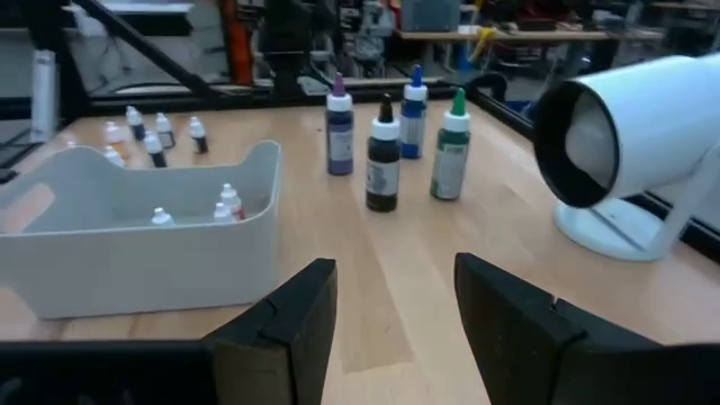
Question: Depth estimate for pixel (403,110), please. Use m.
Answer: 0.479 m

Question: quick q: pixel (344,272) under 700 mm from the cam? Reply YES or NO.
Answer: YES

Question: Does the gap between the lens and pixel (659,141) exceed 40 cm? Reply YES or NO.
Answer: NO

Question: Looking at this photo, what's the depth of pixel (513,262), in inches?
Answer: 12.7 in

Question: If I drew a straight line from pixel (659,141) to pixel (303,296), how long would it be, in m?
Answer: 0.292 m

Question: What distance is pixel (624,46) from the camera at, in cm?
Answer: 303.6 cm

